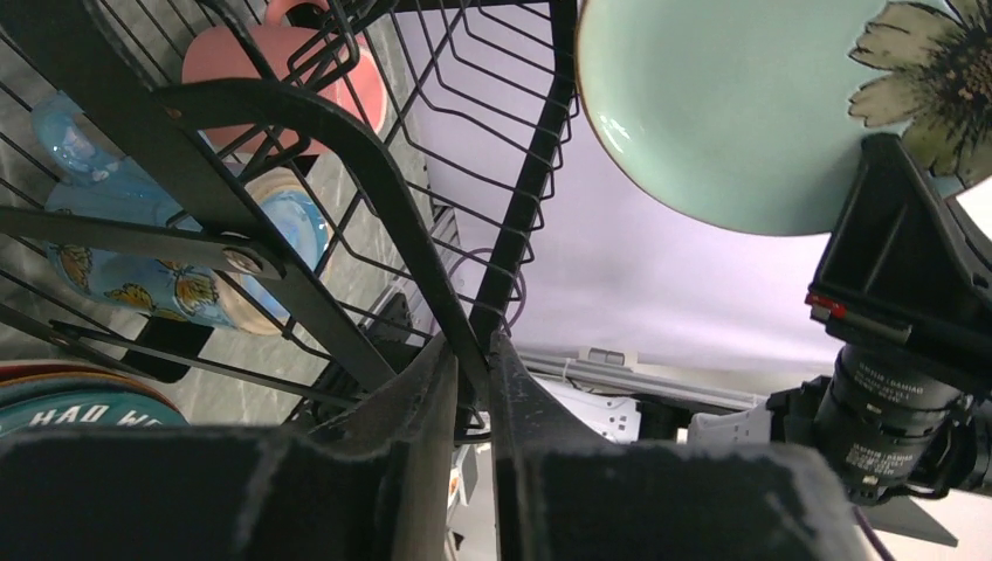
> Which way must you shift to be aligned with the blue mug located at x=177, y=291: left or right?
left
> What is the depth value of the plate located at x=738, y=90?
about 25.4 centimeters
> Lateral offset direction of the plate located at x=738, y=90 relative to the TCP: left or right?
right
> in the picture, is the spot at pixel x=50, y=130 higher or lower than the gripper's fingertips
higher
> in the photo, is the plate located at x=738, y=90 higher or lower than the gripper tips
higher
